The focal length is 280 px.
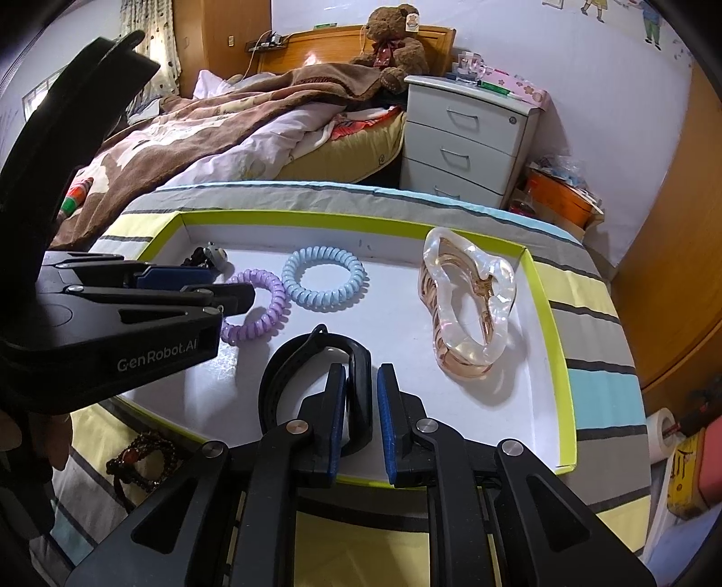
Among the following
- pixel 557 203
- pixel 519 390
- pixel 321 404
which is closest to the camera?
pixel 321 404

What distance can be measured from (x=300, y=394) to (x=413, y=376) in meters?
0.061

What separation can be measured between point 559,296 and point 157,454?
0.302 metres

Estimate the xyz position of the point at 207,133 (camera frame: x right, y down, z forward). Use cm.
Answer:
(-47.0, -52.4, 64.8)

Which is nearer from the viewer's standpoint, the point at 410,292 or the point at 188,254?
the point at 410,292

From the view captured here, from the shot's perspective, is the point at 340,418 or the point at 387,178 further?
the point at 387,178

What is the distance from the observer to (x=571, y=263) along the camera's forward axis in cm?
21.5

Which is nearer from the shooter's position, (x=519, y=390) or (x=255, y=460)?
(x=255, y=460)

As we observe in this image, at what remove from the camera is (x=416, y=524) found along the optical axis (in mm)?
98

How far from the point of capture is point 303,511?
101 millimetres

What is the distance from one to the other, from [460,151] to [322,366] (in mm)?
862

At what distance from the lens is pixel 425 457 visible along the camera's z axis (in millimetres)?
65

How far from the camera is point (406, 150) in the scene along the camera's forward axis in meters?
0.863

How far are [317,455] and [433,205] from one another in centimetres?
24.7

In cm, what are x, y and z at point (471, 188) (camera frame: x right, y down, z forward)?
(37.2, -38.0, 81.2)

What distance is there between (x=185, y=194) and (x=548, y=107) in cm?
127.1

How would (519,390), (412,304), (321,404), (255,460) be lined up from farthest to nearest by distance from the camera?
1. (412,304)
2. (519,390)
3. (321,404)
4. (255,460)

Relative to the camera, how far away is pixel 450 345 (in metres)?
0.122

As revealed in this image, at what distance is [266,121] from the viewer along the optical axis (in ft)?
1.880

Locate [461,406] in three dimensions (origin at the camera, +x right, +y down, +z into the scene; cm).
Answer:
(5.5, 5.5, 13.5)

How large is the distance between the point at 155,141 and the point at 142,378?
3.232 ft

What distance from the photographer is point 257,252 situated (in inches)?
7.95

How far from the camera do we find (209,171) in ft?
1.461
